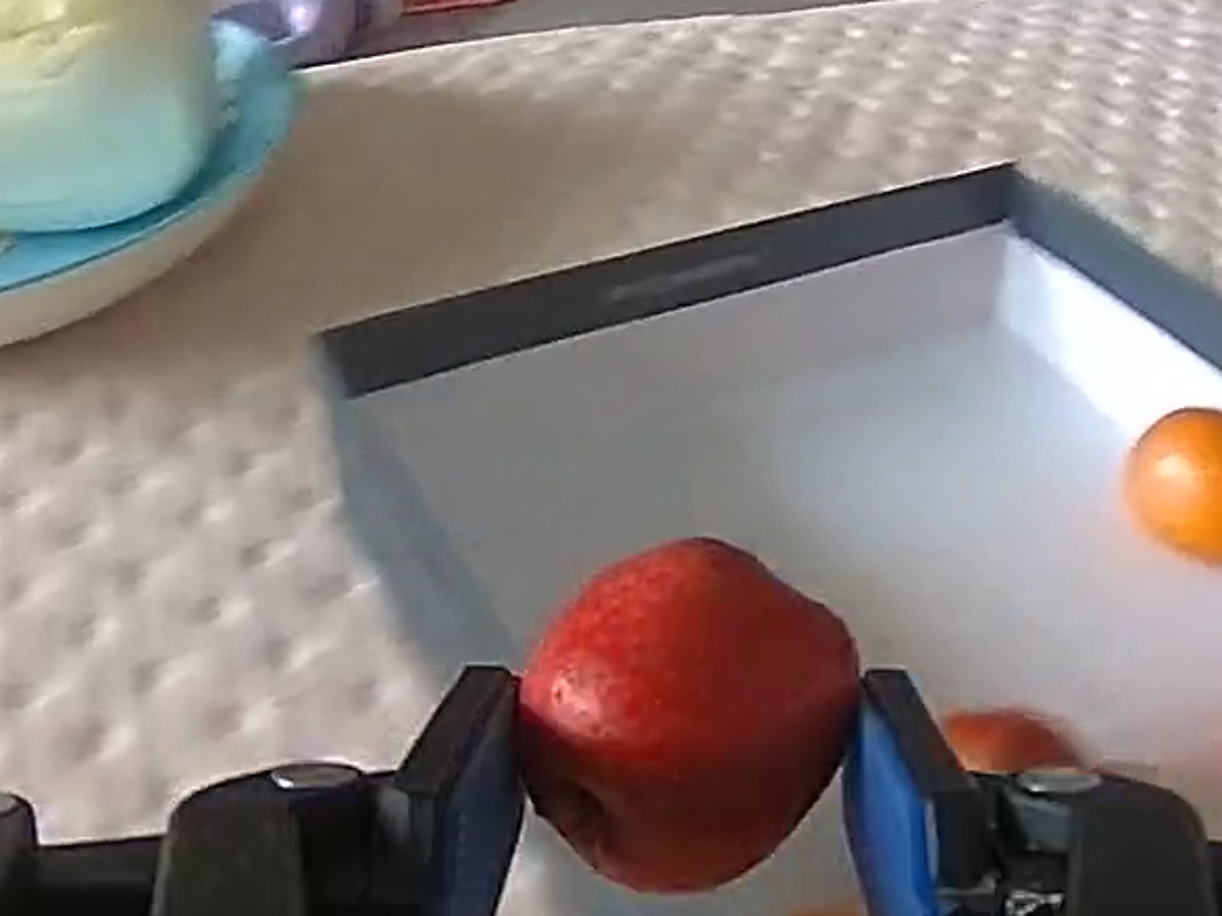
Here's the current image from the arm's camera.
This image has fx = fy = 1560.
1. Quick check: the small red fruit @ (685, 696) wider than 0.046m? Reply YES or NO.
NO
2. What depth does the camera see the small red fruit @ (685, 696) at, in m?
0.136m
